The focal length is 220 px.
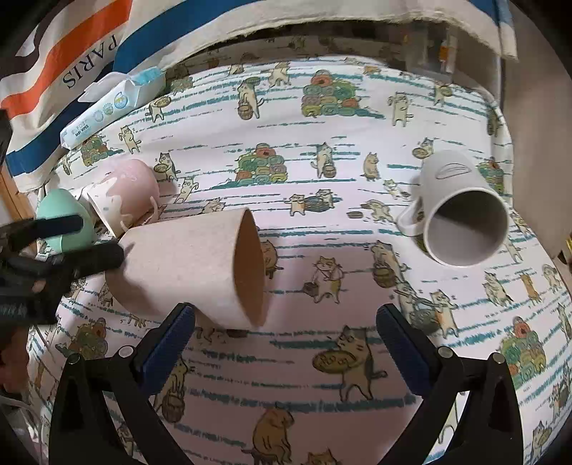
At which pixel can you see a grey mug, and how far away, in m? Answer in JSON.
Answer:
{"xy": [461, 211], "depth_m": 0.193}

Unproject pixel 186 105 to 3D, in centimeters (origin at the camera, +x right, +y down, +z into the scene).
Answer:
(-13.1, -17.8, 22.7)

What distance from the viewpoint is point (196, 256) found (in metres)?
0.109

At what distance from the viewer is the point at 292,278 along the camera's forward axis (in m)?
0.174

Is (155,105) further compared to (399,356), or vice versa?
(155,105)

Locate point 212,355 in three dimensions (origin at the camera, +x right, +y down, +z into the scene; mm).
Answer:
(-50, 79, 131)

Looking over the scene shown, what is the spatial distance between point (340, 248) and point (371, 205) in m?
0.080

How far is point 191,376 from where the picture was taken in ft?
0.390

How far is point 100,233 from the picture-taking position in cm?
26.7

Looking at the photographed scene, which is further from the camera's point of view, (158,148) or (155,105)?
(158,148)

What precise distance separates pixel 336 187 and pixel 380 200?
2.24 inches

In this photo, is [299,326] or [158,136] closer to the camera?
[299,326]

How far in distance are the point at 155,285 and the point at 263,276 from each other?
8.0 centimetres

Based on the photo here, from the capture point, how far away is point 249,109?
235 millimetres

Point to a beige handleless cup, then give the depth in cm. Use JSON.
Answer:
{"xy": [193, 267], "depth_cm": 10.6}

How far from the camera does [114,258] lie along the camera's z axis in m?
0.105

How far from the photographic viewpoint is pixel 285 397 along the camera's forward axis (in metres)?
0.107

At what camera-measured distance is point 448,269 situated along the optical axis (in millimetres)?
159

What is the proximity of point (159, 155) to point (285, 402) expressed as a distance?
1.129 ft
